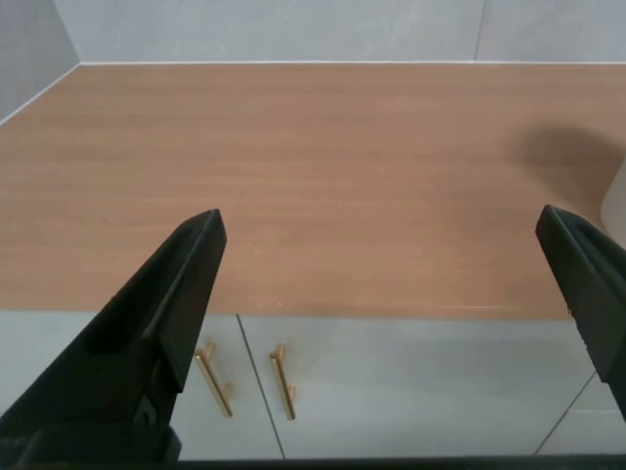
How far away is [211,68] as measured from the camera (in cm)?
86.1

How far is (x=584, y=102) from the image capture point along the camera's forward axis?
2.244 feet

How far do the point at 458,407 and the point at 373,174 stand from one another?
0.334 m

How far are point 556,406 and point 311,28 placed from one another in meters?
0.763

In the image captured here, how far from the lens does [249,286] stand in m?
0.416

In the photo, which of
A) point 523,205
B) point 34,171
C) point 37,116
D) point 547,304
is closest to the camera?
point 547,304

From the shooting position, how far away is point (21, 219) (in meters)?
0.520

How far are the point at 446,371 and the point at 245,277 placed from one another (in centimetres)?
25.5

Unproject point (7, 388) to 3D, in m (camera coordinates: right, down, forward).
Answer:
(-0.418, 0.210, 0.608)

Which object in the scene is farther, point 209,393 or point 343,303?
point 209,393

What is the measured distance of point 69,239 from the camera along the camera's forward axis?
48.8cm

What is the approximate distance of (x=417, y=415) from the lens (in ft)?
1.897

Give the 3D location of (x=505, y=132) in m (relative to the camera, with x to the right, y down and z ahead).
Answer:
(0.292, -0.156, 0.619)

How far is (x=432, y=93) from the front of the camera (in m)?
0.734

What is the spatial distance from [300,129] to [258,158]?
96 mm

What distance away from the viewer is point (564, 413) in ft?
1.797

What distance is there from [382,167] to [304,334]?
0.816 feet

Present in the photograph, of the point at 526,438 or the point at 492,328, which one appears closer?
the point at 492,328

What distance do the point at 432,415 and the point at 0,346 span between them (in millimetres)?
546

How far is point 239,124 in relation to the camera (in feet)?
2.205

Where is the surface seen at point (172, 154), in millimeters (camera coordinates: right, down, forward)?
(-195, -113, 613)

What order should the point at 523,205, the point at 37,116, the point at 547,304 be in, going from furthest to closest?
the point at 37,116, the point at 523,205, the point at 547,304

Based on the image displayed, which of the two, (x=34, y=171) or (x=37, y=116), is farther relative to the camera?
(x=37, y=116)
